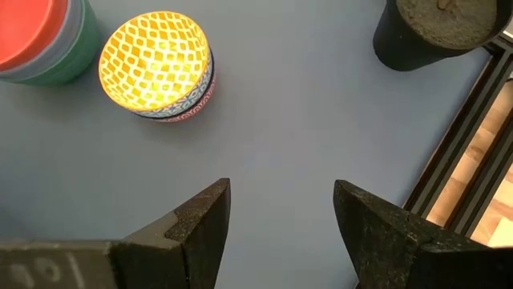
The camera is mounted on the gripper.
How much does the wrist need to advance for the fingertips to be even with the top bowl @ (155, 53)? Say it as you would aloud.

Twenty-one centimetres.

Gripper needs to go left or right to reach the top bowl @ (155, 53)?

Left.

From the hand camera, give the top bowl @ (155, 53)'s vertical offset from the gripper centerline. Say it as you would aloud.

Up by five centimetres.

